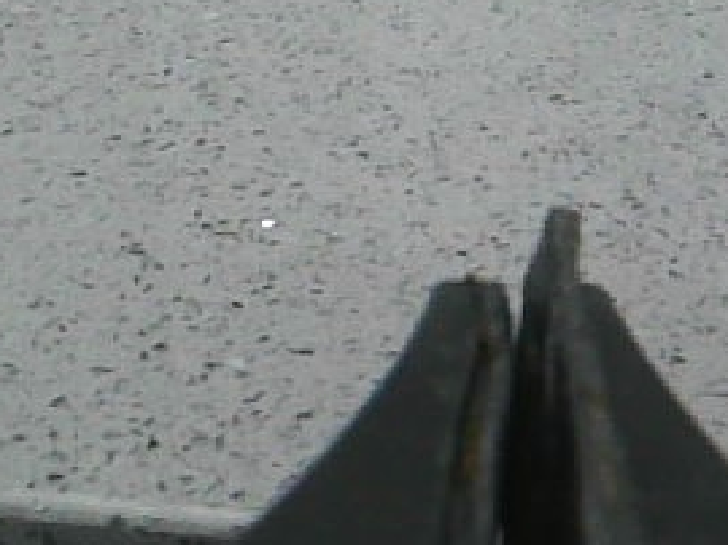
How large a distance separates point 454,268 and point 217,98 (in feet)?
0.24

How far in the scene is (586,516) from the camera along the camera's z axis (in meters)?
0.08

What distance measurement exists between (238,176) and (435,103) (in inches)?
1.98

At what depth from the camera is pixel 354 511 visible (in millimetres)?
82

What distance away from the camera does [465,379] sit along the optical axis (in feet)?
0.33

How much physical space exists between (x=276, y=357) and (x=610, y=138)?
9.7cm

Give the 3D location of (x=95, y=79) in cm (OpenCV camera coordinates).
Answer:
(-5.7, -4.2, 29.0)

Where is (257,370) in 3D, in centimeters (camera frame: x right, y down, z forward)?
(-1.7, 1.5, 21.9)

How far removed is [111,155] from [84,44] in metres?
0.05

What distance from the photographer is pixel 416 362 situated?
0.344ft

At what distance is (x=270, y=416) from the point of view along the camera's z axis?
8.30 inches

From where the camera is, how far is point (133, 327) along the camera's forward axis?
0.743 ft

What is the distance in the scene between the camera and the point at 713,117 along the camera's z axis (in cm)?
28.9

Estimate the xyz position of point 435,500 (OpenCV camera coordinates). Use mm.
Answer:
(4, 14, 83)

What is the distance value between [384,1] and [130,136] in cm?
8.5

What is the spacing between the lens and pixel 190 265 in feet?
0.79

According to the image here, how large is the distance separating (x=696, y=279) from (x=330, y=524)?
0.568 ft

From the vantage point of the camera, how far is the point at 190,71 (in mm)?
295
